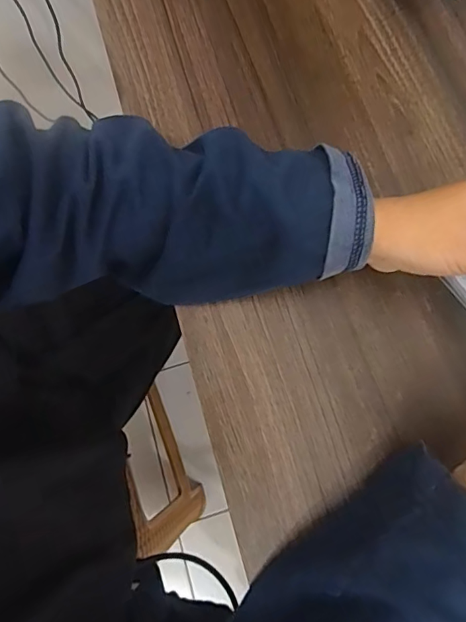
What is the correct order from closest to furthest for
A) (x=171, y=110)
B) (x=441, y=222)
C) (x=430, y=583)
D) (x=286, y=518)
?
(x=430, y=583)
(x=441, y=222)
(x=286, y=518)
(x=171, y=110)

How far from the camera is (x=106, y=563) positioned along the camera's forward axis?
32.3 centimetres

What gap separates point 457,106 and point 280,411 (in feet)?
0.849

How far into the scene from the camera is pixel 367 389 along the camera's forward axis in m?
0.300

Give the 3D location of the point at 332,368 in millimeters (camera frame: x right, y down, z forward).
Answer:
(64, 35, 303)

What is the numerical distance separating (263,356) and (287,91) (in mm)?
200

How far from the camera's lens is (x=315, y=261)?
271mm

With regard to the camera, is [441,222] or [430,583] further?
[441,222]

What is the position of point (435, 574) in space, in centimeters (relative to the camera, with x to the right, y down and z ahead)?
(9.0, 11.5, 22.0)

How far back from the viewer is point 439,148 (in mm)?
331

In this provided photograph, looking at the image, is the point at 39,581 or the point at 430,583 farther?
the point at 39,581

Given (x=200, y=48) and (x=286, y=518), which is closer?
(x=286, y=518)

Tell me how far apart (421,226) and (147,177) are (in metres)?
0.156

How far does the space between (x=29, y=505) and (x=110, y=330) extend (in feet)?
0.707

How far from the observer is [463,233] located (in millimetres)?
249

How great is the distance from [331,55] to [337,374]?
24.2 centimetres

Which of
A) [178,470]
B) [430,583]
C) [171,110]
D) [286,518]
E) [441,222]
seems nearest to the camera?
[430,583]

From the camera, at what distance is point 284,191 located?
25.8cm

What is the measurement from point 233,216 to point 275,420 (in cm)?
12.9

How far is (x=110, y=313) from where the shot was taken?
47.9 cm

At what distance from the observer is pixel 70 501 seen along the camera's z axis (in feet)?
1.014

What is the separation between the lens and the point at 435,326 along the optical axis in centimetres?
30.7

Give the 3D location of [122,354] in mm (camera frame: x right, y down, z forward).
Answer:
(-110, 40, 464)
